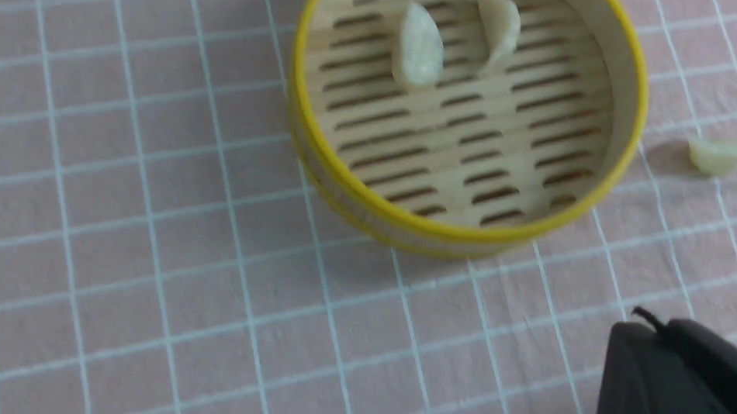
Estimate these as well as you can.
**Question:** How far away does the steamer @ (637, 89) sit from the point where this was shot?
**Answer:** About 0.436 m.

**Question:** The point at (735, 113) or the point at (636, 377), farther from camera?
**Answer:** The point at (735, 113).

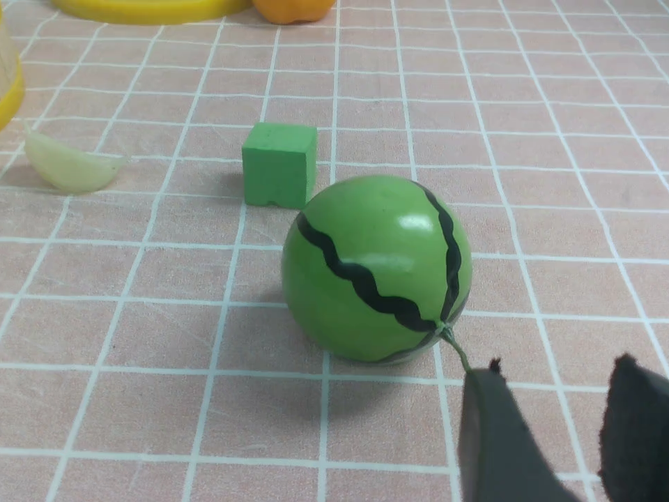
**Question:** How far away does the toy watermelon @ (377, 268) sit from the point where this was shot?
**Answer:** About 0.227 m.

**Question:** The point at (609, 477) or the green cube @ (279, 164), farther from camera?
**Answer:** The green cube @ (279, 164).

